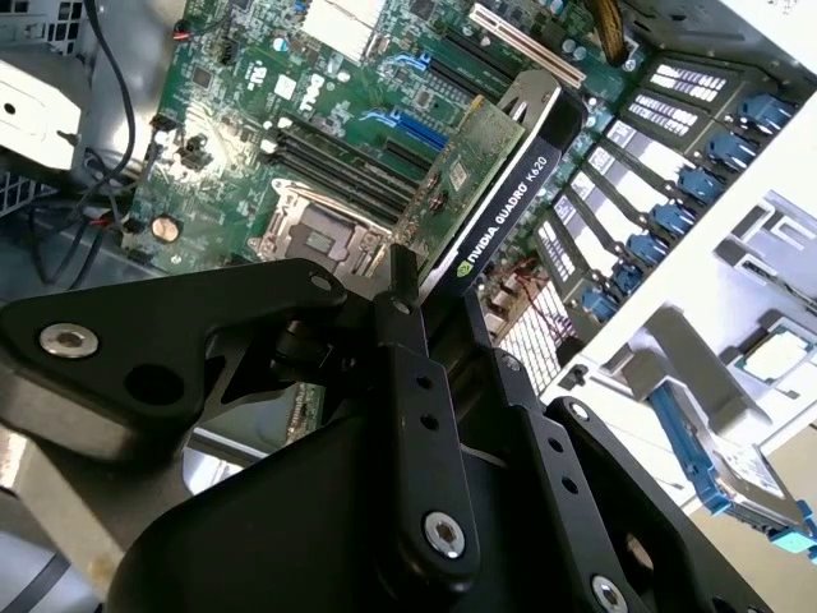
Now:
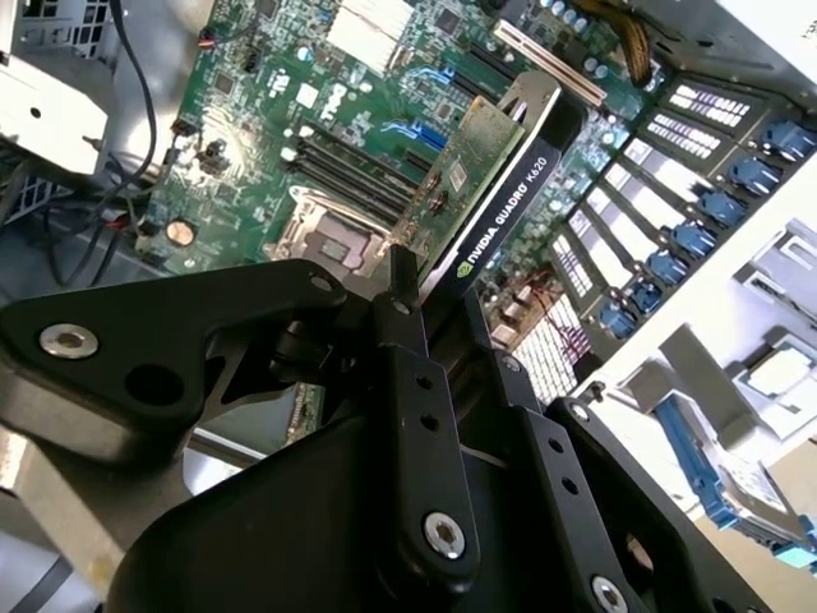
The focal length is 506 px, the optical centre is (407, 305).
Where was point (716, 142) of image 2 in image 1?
[694, 118]
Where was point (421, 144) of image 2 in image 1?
[401, 133]
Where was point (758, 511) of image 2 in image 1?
[754, 496]
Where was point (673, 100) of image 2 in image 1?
[654, 79]
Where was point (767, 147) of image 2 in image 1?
[744, 121]
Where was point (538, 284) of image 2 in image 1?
[524, 271]
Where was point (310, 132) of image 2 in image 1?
[289, 123]
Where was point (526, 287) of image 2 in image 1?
[513, 275]
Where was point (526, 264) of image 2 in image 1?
[513, 253]
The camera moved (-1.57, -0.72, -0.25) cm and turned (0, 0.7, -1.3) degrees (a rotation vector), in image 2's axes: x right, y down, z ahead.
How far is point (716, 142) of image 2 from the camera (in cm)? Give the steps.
Same point in image 1: (694, 118)
Lens distortion: small
Corrected for the turn = (694, 118) rotated by (0, -0.7, 1.3) degrees = (690, 126)
Shift in x = 690 - 716 = -26 px
Pixels from centre = 690 - 407 = 283 px
Depth = (focal length * move right - pixels from centre * move ahead) / shift = (506 * (-1.57) - 283 * (-0.25)) / (-26) = (-794.42 - (-70.75)) / (-26) = -723.67 / (-26) = 27.8 cm
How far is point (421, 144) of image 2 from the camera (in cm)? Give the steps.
Same point in image 1: (401, 133)
Lens distortion: small
Corrected for the turn = (401, 133) rotated by (0, -0.7, 1.3) degrees = (399, 133)
Shift in x = 399 - 421 = -22 px
Pixels from centre = 399 - 407 = -8 px
Depth = (focal length * move right - pixels from centre * move ahead) / shift = (506 * (-1.57) - (-8) * (-0.25)) / (-22) = (-794.42 - 2) / (-22) = -796.42 / (-22) = 36.2 cm
